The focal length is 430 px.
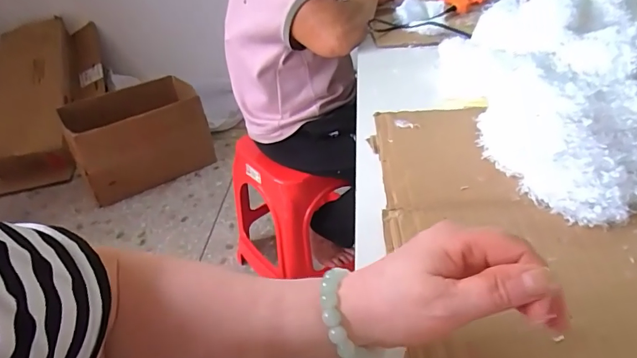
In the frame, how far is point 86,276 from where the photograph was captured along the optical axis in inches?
10.34

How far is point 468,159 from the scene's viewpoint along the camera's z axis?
0.47 metres

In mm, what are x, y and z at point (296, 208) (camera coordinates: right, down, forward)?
(-58, 76, 1115)

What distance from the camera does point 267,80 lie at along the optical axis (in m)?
0.96

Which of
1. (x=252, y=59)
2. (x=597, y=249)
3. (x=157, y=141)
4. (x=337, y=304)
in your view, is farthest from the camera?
(x=157, y=141)

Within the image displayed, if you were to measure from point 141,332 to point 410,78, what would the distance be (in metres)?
0.52

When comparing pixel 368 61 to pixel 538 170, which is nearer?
pixel 538 170

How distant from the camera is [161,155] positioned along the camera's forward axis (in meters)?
1.69

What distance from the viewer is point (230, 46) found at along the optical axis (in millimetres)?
978

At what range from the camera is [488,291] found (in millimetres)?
215

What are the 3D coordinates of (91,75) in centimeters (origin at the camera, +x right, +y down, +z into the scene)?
(-117.4, -53.7, 222.0)

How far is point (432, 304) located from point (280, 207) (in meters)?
0.93

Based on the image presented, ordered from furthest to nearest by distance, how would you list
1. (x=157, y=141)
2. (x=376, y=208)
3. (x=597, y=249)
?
(x=157, y=141) > (x=376, y=208) > (x=597, y=249)

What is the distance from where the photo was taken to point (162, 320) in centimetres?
27.0

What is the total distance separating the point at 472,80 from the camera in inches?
23.56

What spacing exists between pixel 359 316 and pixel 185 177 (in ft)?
5.74

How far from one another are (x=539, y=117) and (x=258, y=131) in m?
0.70

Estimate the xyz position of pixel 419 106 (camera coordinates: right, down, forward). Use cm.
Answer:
(14.4, -10.3, 61.0)

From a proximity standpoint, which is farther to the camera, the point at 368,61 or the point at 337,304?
the point at 368,61

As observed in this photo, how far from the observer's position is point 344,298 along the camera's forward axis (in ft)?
0.80

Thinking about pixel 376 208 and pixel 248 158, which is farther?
pixel 248 158

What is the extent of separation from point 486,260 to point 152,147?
1.64 meters

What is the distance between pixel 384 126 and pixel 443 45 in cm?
21.3
